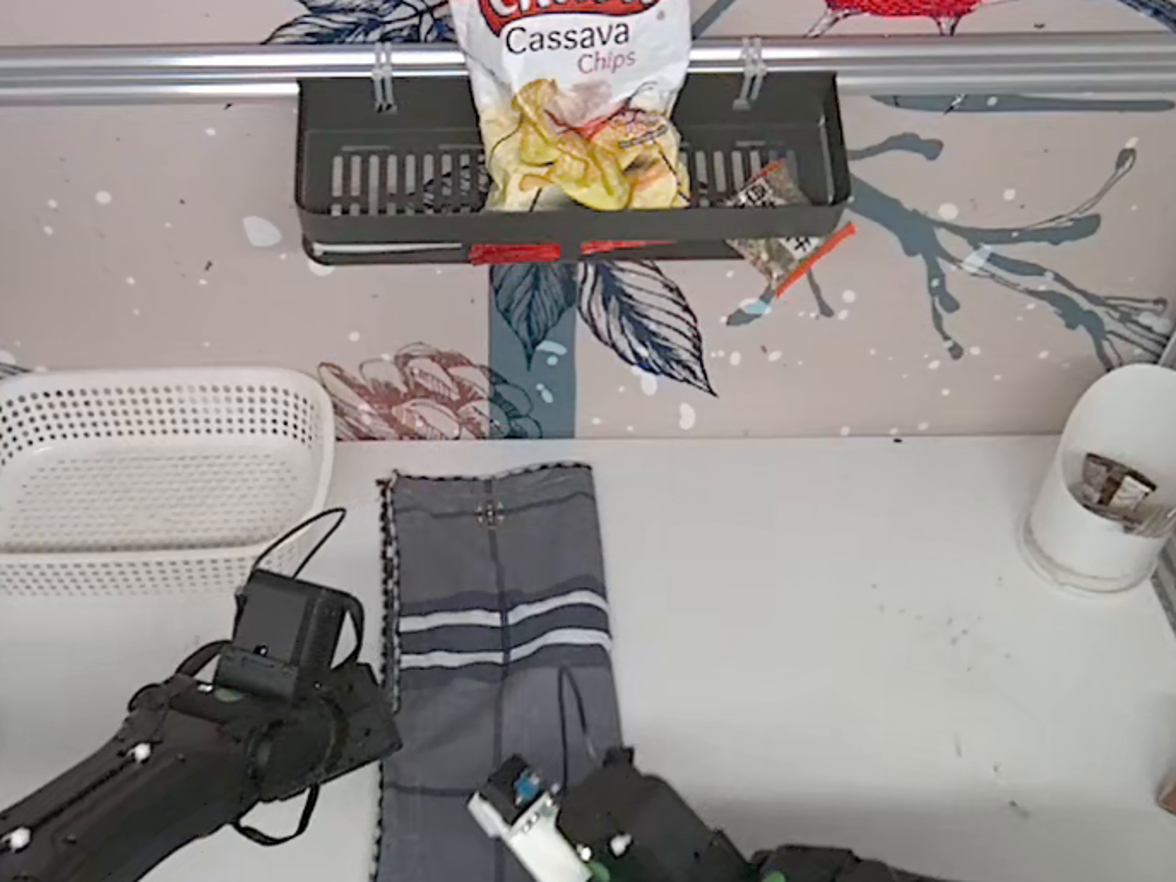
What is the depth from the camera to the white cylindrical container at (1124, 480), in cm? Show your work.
Real size ≈ 20.1 cm
Edges: (1078, 590), (1171, 371)
Size in pixels = √((1171 − 1078)² + (590 − 371)²) = 238 px
Focal length ≈ 1240 px
Depth = focal length × real size / size in pixels = 1240 × 20.1 / 238 = 104.7 cm
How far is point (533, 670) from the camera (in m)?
1.060
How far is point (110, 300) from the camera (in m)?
1.142
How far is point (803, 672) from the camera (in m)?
1.070
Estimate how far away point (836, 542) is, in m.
1.157
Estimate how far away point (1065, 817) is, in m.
0.988
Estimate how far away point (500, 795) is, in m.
0.761
